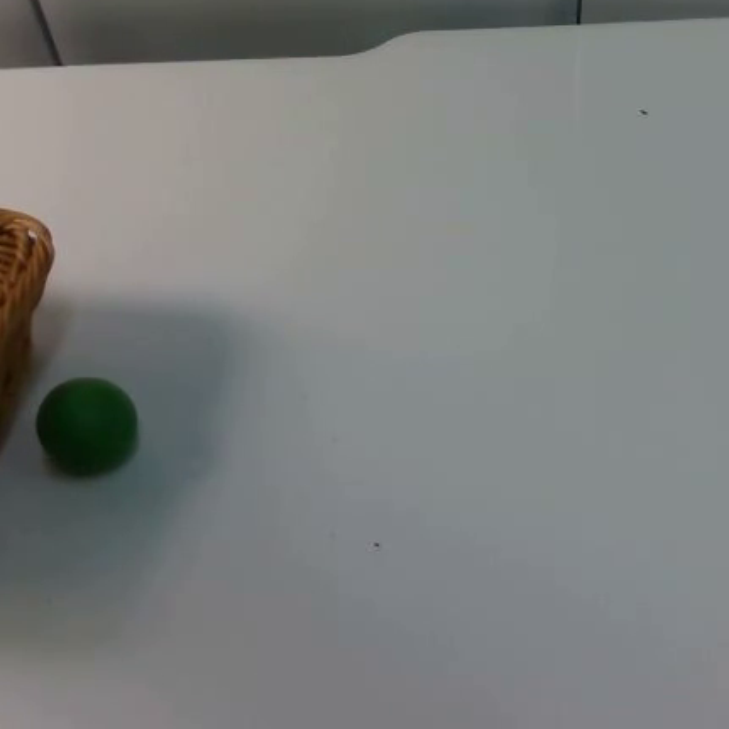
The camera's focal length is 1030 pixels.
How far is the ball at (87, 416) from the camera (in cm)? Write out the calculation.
True size ≈ 4.7 cm
Edges: (87, 378), (87, 477)
Size in the image = 477 - 378 = 99 px
Depth = focal length * true size / size in the image = 1030 * 4.7 / 99 = 48.9 cm
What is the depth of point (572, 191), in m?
0.64
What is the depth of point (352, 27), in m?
0.81
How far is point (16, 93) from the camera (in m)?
0.73
